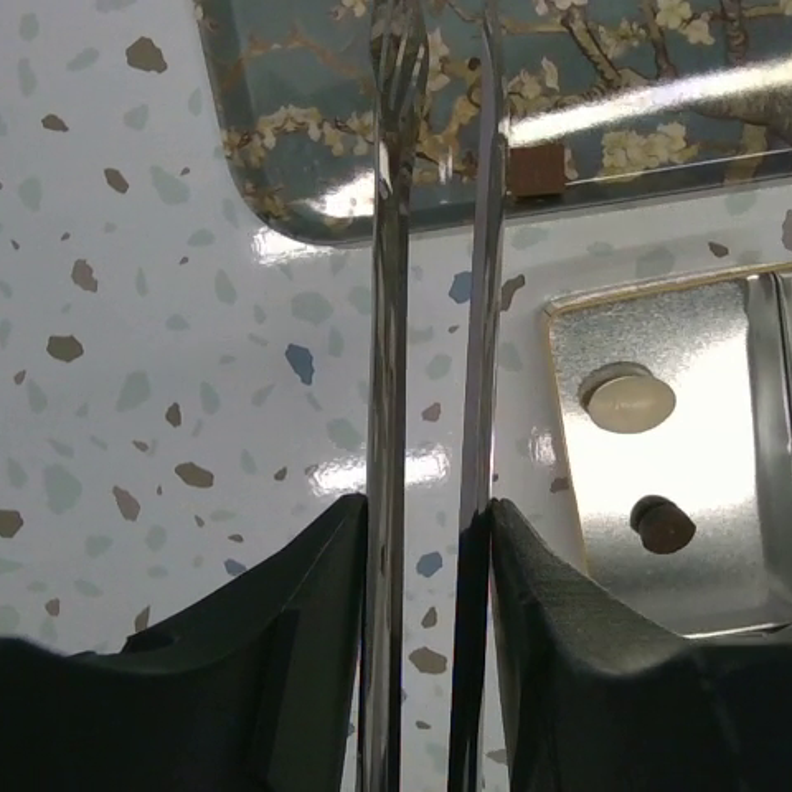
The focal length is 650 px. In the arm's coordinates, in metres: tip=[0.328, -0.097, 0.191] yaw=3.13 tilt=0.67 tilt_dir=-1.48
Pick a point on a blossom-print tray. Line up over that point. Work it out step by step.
Blossom-print tray: pixel (667, 98)
Where the gripper would land: (467, 390)
Offset right in the image ≈ 0.088 m
Offset up in the image ≈ 0.135 m
Image right, in the arm's axes = (cos(yaw), sin(yaw)) = (cos(3.13), sin(3.13)) = (-1.000, 0.012)
Image up, in the arm's axes = (-sin(yaw), cos(yaw)) = (-0.012, -1.000)
Move = offset right × image right + offset up × image up = 0.088 × (-1.000, 0.012) + 0.135 × (-0.012, -1.000) = (-0.090, -0.134) m
Target = tip + move = (0.328, -0.097) + (-0.090, -0.134) = (0.238, -0.231) m
Distance to move = √((-0.090)² + (-0.134)²) = 0.161 m
Lined up to begin with (within 0.02 m)? 0.161 ≥ 0.02, so no
